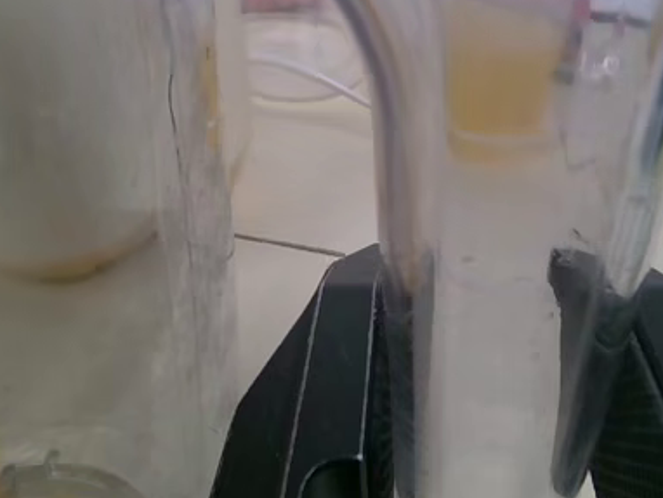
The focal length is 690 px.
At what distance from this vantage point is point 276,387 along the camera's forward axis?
6.6cm

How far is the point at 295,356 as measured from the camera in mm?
68

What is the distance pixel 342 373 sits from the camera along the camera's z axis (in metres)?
0.066

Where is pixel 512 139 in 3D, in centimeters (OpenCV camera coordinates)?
(3.2, -1.9, 11.8)

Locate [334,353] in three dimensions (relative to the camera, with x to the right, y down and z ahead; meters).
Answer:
(0.000, 0.010, 0.067)

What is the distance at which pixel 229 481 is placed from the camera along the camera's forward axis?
0.061m

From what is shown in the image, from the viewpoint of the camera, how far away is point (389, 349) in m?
0.072

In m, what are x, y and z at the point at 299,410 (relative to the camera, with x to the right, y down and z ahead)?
(-0.003, 0.015, 0.064)

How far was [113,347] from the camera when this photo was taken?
6.78 inches

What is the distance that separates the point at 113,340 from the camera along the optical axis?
0.571 ft

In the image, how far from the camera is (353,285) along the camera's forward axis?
72 millimetres

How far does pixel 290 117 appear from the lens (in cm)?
35.8
